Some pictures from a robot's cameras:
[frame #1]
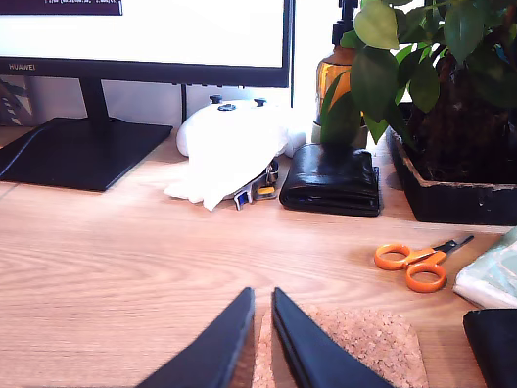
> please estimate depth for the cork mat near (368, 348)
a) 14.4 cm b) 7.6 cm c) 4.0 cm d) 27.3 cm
d)
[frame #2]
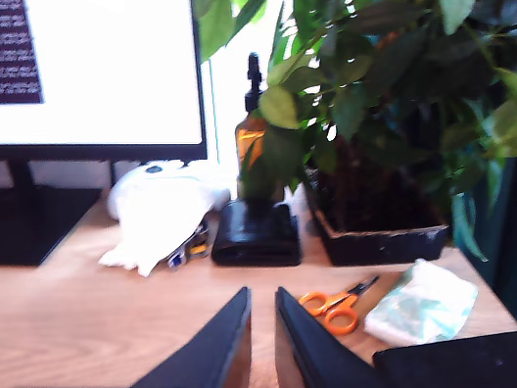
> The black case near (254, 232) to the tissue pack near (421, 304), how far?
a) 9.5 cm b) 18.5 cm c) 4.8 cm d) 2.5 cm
b)
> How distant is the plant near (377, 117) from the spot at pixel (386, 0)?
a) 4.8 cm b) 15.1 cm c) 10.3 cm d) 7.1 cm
c)
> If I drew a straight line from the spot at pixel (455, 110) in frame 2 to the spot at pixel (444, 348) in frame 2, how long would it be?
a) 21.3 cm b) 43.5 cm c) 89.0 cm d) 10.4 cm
a)
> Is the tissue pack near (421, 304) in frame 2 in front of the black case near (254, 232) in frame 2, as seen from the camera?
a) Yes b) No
a)
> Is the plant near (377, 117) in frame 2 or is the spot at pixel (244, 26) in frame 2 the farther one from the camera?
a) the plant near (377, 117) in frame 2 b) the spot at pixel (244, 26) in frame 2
b)
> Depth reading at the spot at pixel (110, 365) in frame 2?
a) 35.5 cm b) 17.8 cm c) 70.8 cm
a)
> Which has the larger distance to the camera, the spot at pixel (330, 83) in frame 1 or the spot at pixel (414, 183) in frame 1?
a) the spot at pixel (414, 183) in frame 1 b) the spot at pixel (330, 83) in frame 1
b)
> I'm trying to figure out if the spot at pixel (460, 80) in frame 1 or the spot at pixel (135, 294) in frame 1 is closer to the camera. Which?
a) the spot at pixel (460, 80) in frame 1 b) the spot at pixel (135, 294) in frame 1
b)
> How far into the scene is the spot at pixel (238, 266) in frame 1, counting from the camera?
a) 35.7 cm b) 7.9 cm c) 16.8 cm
a)
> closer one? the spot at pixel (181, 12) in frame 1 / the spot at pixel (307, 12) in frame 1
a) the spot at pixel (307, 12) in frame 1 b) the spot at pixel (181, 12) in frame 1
b)
